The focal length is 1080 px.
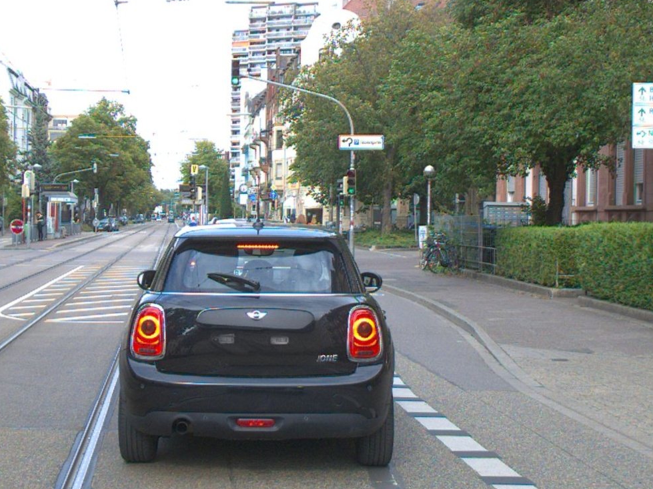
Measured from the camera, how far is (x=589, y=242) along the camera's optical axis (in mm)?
17483

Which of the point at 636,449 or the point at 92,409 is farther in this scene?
the point at 92,409

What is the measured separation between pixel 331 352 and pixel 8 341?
8.20 metres

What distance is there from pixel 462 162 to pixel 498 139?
111 cm

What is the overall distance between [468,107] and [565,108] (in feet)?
7.50

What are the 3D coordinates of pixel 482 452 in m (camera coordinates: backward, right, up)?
(-7.34, 1.04, -1.33)

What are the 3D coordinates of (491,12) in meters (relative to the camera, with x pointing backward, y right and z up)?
(-23.50, 3.55, 4.79)

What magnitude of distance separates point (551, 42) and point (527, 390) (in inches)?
505

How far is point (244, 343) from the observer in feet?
20.5

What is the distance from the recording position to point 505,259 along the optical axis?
23572mm

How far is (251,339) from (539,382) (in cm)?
503

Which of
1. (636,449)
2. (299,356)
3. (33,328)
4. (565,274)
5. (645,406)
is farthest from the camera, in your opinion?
(565,274)

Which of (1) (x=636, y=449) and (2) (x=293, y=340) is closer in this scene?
(2) (x=293, y=340)

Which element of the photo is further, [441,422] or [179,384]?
[441,422]

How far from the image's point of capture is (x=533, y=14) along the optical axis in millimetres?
23263

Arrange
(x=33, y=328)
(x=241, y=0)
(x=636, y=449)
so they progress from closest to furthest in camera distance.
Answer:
(x=636, y=449)
(x=33, y=328)
(x=241, y=0)

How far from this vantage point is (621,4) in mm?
24357

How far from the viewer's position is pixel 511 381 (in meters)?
10.8

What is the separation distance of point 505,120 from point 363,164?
36634mm

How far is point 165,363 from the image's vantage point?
617 centimetres

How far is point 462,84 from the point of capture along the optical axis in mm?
21654

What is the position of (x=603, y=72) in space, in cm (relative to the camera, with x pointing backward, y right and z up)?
(-2009, 506, 301)

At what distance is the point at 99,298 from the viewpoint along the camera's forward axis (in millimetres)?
20251
